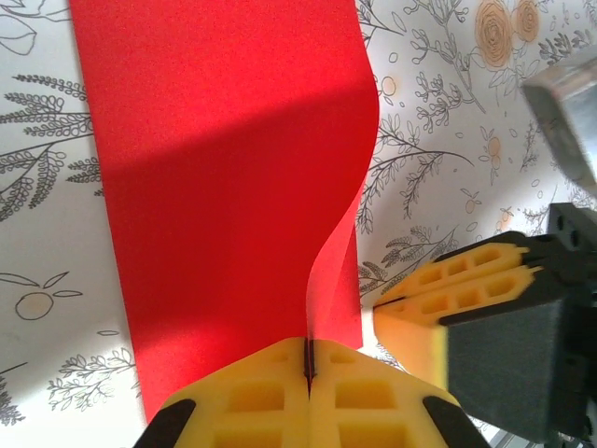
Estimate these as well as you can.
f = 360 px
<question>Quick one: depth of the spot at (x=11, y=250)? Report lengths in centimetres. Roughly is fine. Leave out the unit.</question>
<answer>10</answer>
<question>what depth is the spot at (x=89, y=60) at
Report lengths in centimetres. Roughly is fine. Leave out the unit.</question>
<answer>10</answer>
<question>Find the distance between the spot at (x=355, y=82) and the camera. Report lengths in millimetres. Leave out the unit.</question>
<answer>156</answer>
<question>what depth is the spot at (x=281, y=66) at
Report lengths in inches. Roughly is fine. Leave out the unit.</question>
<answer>5</answer>
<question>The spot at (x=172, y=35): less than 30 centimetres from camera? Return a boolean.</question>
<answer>true</answer>
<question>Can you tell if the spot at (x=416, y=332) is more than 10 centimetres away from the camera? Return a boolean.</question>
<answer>true</answer>
